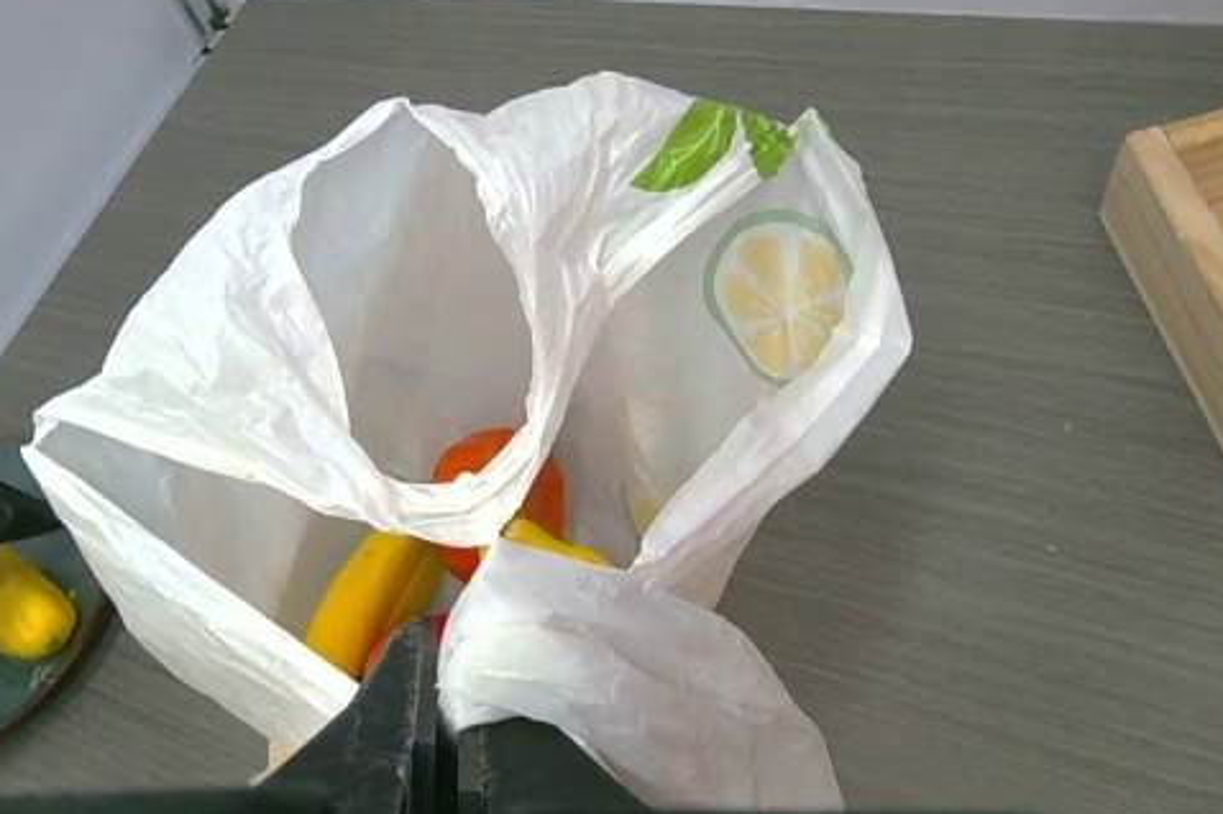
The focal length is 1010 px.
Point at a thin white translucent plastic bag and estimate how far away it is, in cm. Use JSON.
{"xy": [576, 270], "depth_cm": 26.2}
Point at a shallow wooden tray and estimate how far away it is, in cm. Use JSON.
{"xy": [1196, 208], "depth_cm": 43.7}
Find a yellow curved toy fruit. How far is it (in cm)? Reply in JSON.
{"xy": [14, 605], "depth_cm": 53.5}
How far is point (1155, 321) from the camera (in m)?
0.472
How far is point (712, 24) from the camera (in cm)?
64.9
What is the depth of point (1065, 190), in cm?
51.8
